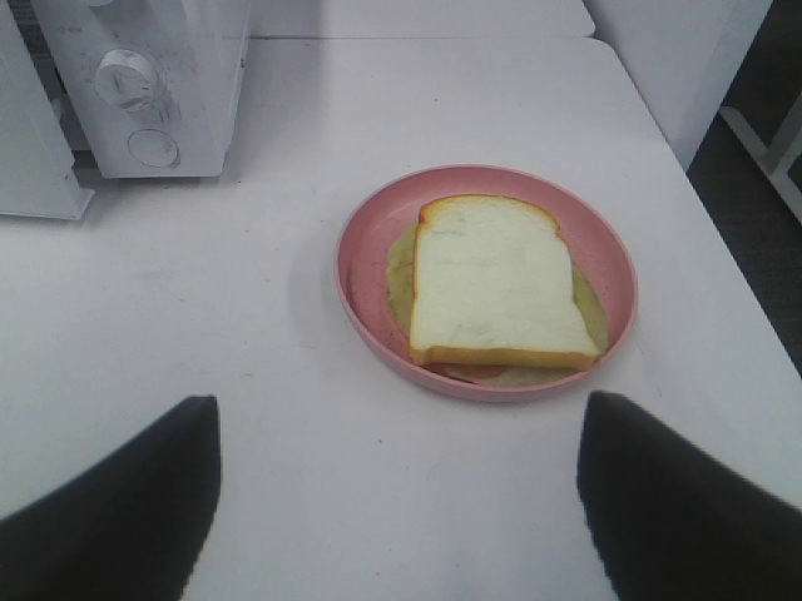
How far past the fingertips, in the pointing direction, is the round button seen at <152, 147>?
Counting only the direction the gripper points, the round button seen at <152, 147> is ahead of the jaw tips by 0.384 metres.

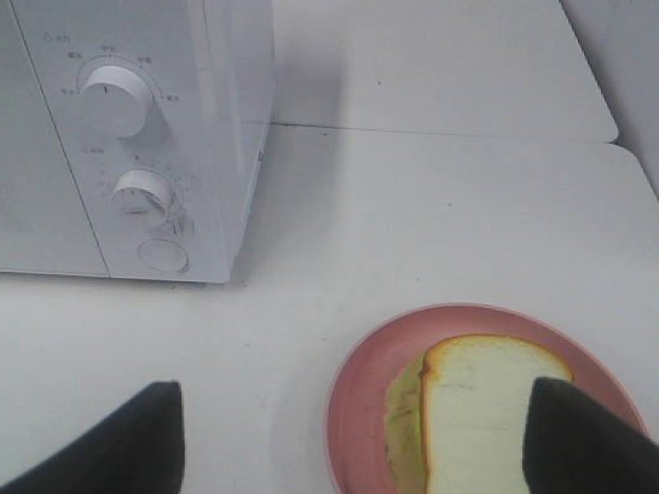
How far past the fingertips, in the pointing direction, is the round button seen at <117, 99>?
Counting only the direction the gripper points, the round button seen at <117, 99> is ahead of the jaw tips by 0.250 metres.

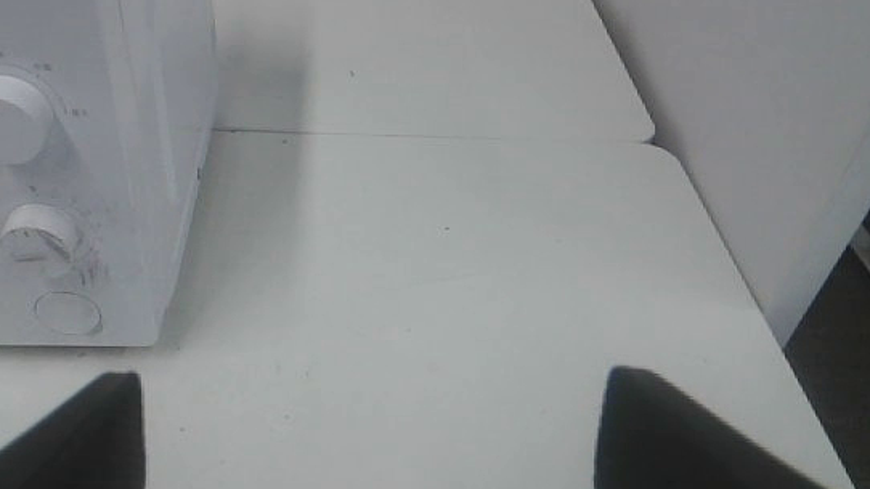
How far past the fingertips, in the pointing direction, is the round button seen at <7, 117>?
Counting only the direction the gripper points, the round button seen at <7, 117> is ahead of the jaw tips by 0.242 metres.

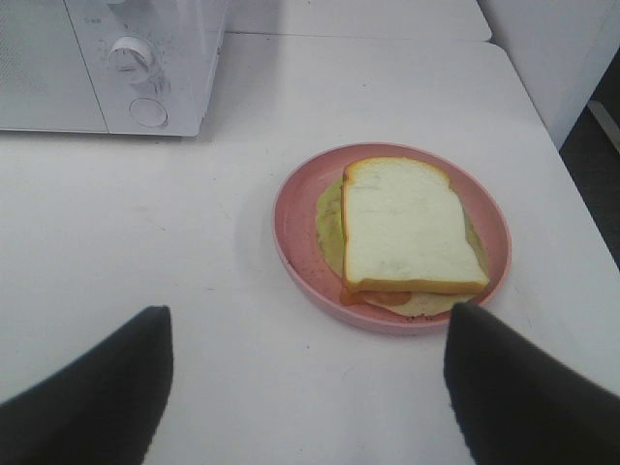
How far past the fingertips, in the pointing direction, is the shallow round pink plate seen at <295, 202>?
Counting only the direction the gripper points, the shallow round pink plate seen at <295, 202> is ahead of the jaw tips by 0.336 metres.

